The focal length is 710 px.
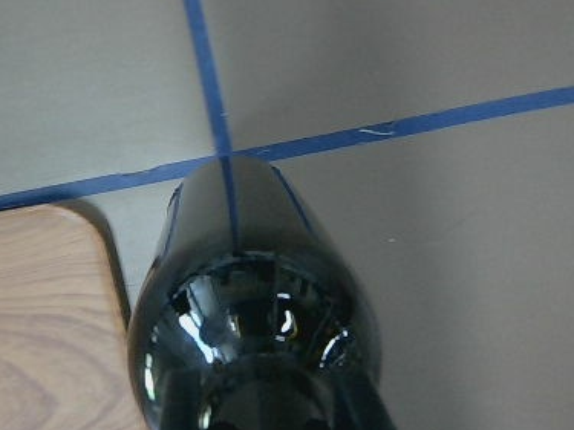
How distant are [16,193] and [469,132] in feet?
0.905

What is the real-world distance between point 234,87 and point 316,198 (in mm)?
83

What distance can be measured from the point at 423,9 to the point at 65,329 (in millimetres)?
292

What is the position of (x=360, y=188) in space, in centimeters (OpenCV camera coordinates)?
(4.4, -1.6, 43.5)

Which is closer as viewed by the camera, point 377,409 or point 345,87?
point 377,409

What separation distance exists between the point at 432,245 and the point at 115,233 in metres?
0.194

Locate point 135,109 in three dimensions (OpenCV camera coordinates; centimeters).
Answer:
(-9.0, -6.3, 41.5)

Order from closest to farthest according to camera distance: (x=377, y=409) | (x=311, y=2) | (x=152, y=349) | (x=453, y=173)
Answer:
(x=377, y=409) → (x=152, y=349) → (x=311, y=2) → (x=453, y=173)

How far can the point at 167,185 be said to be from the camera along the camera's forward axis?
1.402ft

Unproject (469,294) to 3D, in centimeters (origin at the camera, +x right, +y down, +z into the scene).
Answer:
(11.1, 4.8, 45.6)

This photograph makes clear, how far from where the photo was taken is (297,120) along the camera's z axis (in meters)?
0.423

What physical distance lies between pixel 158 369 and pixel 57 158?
10.22 inches

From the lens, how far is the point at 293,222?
237mm

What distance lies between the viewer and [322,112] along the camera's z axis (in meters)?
0.423

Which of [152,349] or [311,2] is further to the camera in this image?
[311,2]

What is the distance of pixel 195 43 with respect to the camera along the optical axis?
0.408 metres

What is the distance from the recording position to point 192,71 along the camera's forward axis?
1.351 ft

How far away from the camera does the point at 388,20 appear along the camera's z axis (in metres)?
0.412

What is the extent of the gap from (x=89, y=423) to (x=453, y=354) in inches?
9.28

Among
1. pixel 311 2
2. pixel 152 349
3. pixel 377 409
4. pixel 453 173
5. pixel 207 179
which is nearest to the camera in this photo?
pixel 377 409

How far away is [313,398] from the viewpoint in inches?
6.54

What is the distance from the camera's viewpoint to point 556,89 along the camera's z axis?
428 millimetres

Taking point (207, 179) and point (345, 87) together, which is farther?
point (345, 87)
